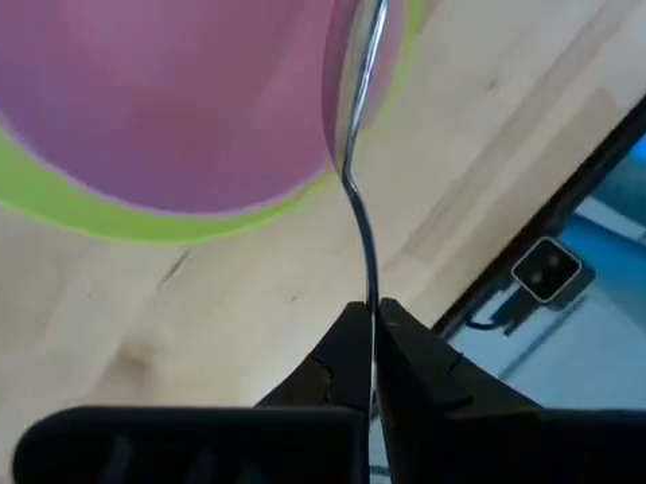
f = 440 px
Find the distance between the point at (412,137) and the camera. About 29.8 cm.
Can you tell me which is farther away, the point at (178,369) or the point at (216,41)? The point at (178,369) is the more distant one.
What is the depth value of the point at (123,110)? 22.5 cm from the camera.
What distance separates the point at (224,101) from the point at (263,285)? Looks like 13.7 cm.
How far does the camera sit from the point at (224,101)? Looks like 24.0 cm.
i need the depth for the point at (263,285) That's 32.2 cm.
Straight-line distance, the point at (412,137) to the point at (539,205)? Around 15.1 cm, point to point.
